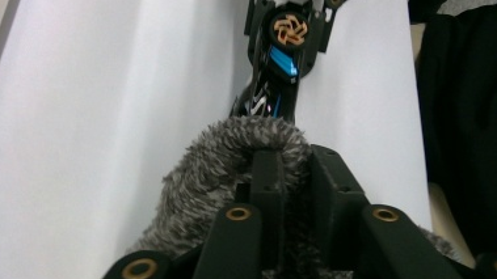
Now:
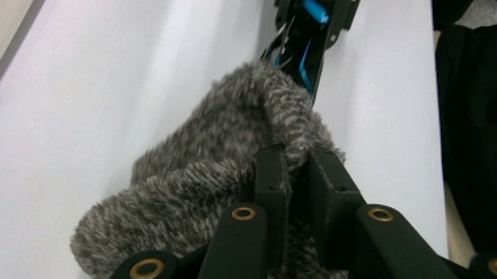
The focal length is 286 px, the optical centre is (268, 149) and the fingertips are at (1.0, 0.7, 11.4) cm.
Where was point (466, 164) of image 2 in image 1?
[456, 169]
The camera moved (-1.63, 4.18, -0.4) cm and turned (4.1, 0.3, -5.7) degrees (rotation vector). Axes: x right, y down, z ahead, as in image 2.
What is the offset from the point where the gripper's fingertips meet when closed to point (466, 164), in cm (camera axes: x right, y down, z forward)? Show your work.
Match in image 1: (456, 169)
Lens distortion: small
With the camera's turn undone = (456, 169) rotated by (-4.1, -0.3, 5.7) degrees = (452, 208)
Disparity in y = 208 - 164 = 44 px
Pixels from centre = 208 - 149 = 59 px
Depth = (focal length · move down - pixels from centre · move ahead) / disparity = (286 · 4.18 - 59 · (-0.4)) / 44 = (1195.48 - (-23.6)) / 44 = 1219.08 / 44 = 27.7 cm
Right of the camera ≈ 19.4 cm
Down from the camera ≈ 1.4 cm
Offset = (right, down, depth) - fingertips = (19.4, 1.4, 27.7) - (1.0, 0.7, 11.4) = (18.4, 0.7, 16.3) cm
Between the fingers? no
